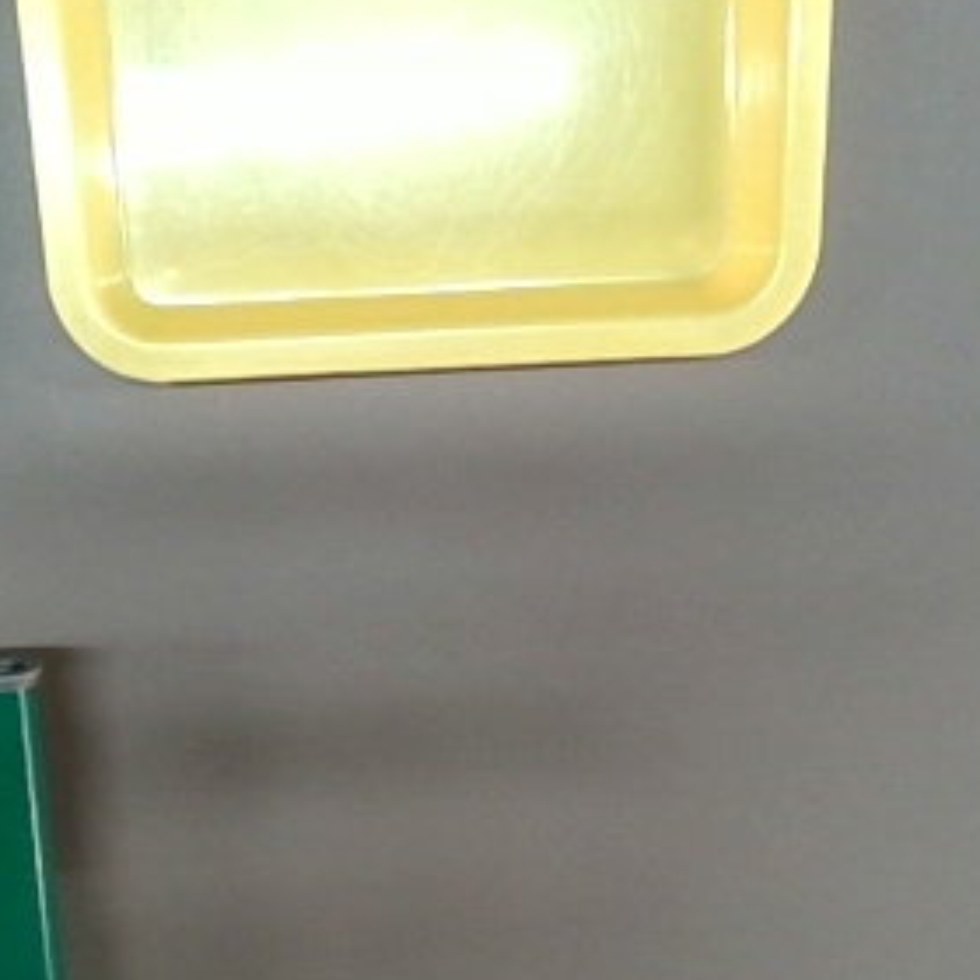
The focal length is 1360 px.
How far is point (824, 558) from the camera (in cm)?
52.4
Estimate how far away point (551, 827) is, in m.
0.554
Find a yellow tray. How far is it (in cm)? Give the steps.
Position in the image: (390, 103)
Edge pixels: (33, 110), (824, 110)
Apparent size = 824 - 33 = 791 px
True size ~ 26.3 cm
Distance = focal length * true size / apparent size = 1360 * 26.3 / 791 = 45.2 cm
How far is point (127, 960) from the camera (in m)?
0.565
